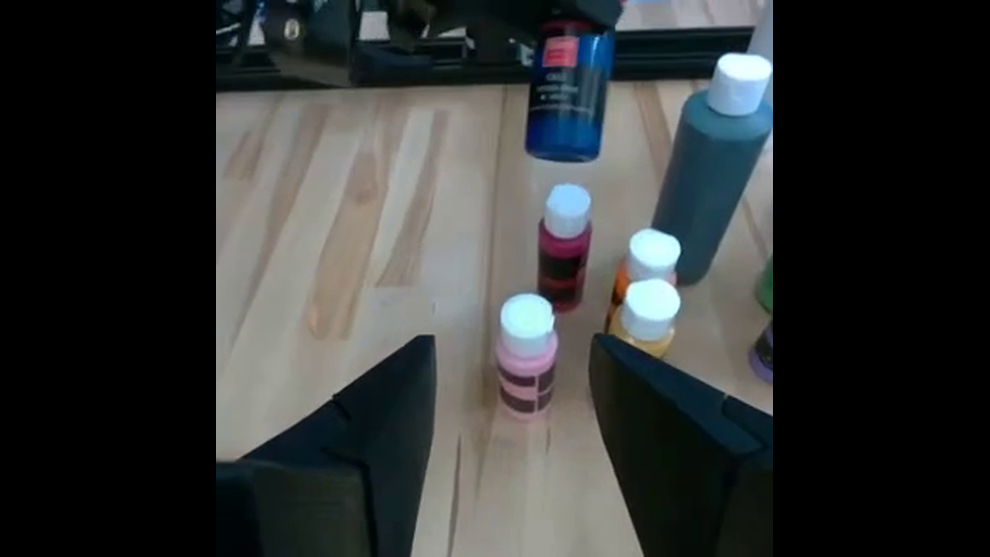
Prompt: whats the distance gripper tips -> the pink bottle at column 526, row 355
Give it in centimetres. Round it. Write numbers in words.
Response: Fifteen centimetres.

